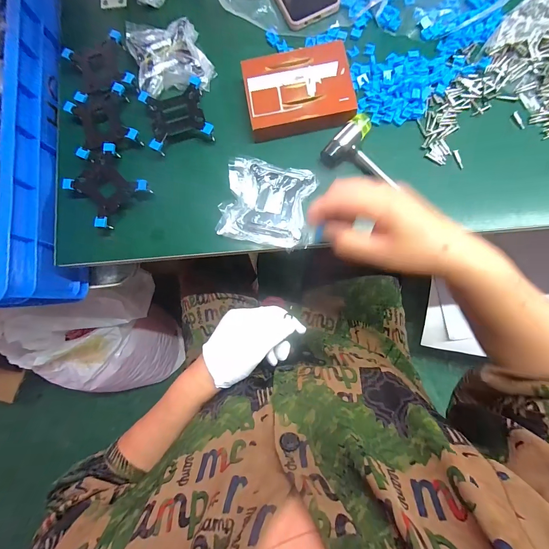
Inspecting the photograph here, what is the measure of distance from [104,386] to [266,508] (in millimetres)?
866

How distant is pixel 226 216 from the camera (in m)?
0.374

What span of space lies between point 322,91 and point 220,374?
0.375 metres

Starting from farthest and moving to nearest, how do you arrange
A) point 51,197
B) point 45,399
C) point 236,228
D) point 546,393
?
point 45,399
point 51,197
point 236,228
point 546,393

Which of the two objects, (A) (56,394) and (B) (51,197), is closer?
(B) (51,197)

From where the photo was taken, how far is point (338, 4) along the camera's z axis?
0.408m

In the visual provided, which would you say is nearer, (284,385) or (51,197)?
(284,385)

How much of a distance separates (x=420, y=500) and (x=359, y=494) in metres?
0.041

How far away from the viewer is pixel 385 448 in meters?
0.227

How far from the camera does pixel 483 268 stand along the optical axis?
0.247m

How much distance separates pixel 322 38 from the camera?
0.406m

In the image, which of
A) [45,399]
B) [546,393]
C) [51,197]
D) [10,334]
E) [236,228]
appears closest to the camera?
[546,393]

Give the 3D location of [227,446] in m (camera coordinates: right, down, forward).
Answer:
(-0.042, 0.156, 0.255)

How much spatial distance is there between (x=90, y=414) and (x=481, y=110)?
2013mm

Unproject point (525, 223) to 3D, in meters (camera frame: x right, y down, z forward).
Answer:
(0.323, -0.065, 0.362)

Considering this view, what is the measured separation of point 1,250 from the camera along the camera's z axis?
1.102ft

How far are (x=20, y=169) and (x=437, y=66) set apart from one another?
0.575m

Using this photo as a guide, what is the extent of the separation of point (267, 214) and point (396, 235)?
0.598 ft

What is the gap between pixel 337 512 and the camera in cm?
18.1

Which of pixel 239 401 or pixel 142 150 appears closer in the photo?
pixel 239 401

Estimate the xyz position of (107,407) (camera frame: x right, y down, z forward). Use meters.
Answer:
(-0.948, 0.757, 1.600)

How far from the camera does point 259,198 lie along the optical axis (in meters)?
0.378

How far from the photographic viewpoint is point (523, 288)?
25.2cm
